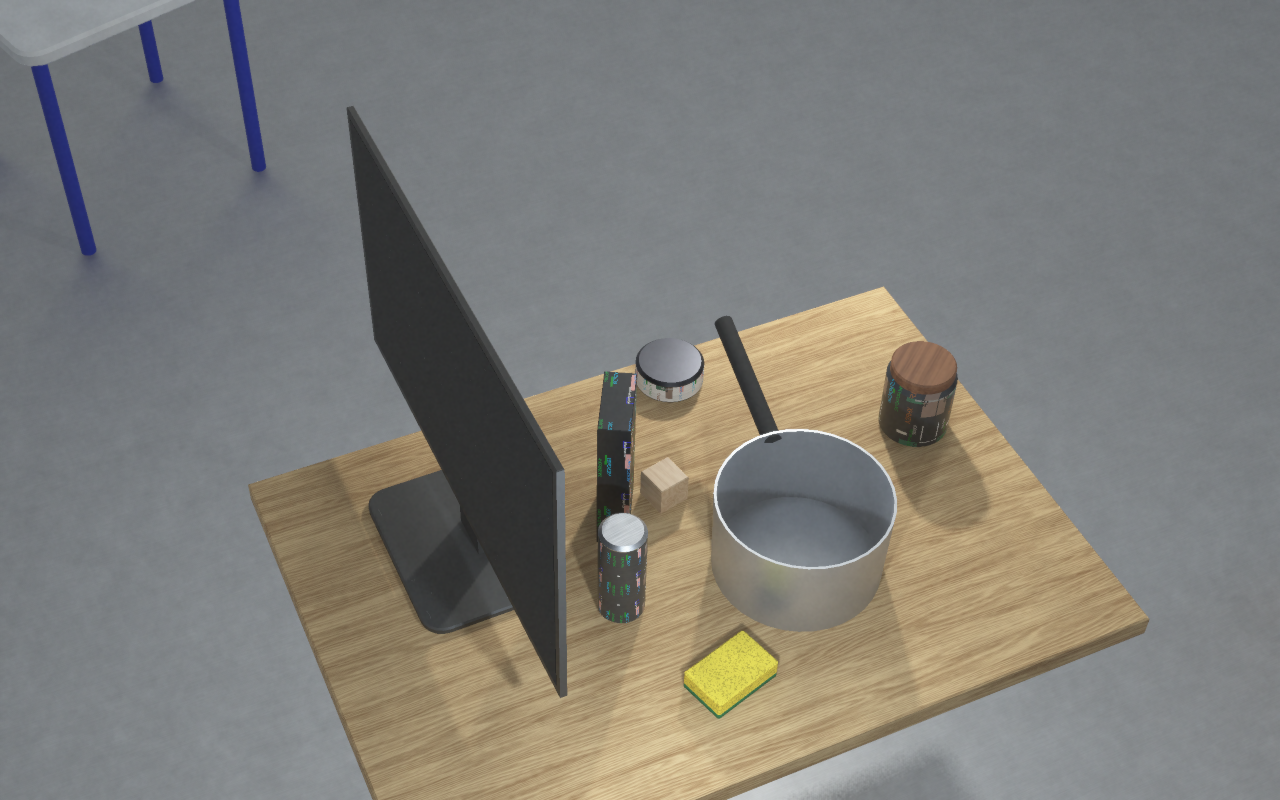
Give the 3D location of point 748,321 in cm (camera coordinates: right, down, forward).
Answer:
(19.9, -14.4, 327.4)

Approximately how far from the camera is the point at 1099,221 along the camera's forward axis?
349.0 cm

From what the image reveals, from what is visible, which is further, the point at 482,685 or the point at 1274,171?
the point at 1274,171

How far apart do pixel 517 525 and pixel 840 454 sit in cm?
44.5

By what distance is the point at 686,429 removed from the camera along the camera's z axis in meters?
2.168

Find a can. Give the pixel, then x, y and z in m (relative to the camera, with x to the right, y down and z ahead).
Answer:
(622,567), at (-0.018, 0.177, 1.889)

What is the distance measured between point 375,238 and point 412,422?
1.142 meters

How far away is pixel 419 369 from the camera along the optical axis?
1960 mm

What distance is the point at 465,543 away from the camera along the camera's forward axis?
2.026m

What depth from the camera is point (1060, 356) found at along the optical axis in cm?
323.0

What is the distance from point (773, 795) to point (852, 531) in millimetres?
685

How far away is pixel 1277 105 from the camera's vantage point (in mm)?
3760

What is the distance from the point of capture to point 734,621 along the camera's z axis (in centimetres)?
197.2

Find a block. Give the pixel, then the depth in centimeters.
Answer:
(664,485), 205.3 centimeters

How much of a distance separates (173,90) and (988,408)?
180.4 centimetres

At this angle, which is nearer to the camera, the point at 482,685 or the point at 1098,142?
the point at 482,685

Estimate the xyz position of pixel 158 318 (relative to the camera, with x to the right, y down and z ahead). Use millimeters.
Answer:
(-874, -148, 3244)

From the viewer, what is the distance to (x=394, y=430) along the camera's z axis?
306.9cm

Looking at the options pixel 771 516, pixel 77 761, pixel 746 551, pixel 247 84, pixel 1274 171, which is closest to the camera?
pixel 746 551
